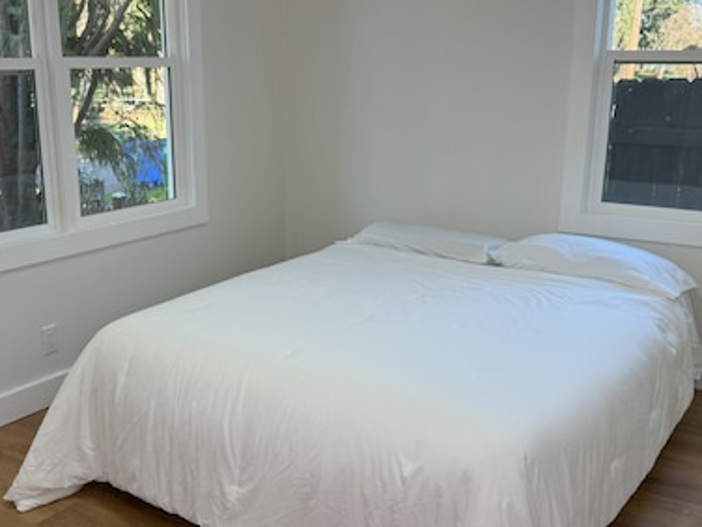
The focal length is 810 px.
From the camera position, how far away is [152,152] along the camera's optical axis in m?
3.79

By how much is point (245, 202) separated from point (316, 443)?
2.33 m

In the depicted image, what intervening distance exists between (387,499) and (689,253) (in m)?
2.15

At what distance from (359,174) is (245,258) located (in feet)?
2.46

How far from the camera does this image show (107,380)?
2.54 metres

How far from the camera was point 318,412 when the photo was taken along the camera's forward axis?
2139mm

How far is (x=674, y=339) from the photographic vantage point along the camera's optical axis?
2893 millimetres

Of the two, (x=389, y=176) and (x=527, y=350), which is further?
(x=389, y=176)

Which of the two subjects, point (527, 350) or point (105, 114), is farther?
point (105, 114)

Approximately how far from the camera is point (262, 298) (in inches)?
113

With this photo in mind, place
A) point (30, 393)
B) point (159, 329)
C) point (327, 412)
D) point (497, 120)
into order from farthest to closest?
point (497, 120) → point (30, 393) → point (159, 329) → point (327, 412)

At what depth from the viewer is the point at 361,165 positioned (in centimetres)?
427

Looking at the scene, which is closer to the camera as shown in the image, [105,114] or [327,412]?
[327,412]

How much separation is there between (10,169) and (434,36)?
2.05 metres

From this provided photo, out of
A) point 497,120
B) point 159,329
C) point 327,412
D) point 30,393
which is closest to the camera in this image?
point 327,412

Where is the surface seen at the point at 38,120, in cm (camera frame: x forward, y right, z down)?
(318, -126, -57)

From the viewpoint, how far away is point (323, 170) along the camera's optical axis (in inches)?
173

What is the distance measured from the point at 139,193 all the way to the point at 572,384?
228cm

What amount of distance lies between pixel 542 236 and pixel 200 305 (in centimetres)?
154

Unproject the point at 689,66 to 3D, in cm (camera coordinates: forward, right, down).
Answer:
(350, 140, -82)

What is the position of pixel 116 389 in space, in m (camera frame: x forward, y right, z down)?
(2.51, -0.74, 0.40)

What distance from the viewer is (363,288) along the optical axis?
9.98 ft

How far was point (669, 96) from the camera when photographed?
11.7ft
